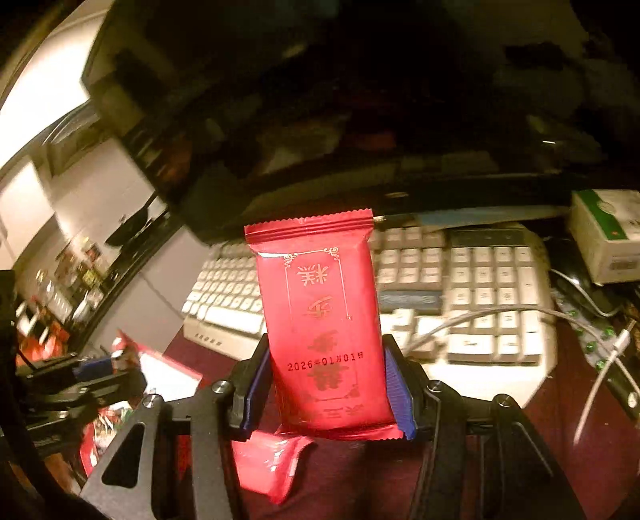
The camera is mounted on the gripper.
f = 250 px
Is the spot at (323, 262) at a shallower depth than the dark monitor seen at (360, 120)? yes
Measure how far the long plain red packet seen at (324, 328) and the dark monitor seen at (360, 120) are from each other. In inches, please. A rough figure will do. ~7 in
the depth at the long plain red packet seen at (324, 328) in inches? A rough figure will do. ~4 in
The spot at (341, 297) is how far from the camera in inches? A rough figure will do. ~4 in
